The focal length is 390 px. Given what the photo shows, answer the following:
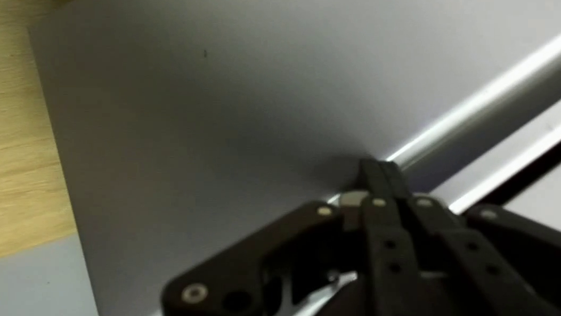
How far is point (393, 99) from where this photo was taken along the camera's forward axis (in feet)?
0.594

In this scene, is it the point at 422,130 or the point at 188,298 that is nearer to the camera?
the point at 188,298

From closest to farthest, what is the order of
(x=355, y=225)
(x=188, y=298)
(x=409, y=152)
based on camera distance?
(x=188, y=298), (x=355, y=225), (x=409, y=152)

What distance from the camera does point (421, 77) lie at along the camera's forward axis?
0.181 metres

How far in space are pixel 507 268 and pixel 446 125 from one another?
97 millimetres

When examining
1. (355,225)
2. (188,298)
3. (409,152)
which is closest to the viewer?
(188,298)

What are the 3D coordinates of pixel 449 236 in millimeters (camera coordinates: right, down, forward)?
(44, 20, 100)

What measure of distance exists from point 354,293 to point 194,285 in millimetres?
36

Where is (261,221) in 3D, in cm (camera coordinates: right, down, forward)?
(-0.8, 2.9, 17.8)

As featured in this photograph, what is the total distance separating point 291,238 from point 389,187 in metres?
0.051

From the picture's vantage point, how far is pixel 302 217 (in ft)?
0.384

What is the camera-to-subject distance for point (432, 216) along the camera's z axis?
4.71 inches

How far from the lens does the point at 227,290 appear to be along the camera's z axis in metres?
0.089

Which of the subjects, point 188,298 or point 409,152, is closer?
point 188,298

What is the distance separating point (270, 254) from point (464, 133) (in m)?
0.118

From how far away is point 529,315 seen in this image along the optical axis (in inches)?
2.82

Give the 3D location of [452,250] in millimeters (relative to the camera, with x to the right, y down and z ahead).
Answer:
(43, 23, 95)

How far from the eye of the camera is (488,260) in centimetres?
9.1

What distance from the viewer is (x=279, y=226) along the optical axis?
0.113 meters

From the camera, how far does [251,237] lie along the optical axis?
10.8 cm

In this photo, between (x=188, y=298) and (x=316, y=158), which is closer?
(x=188, y=298)
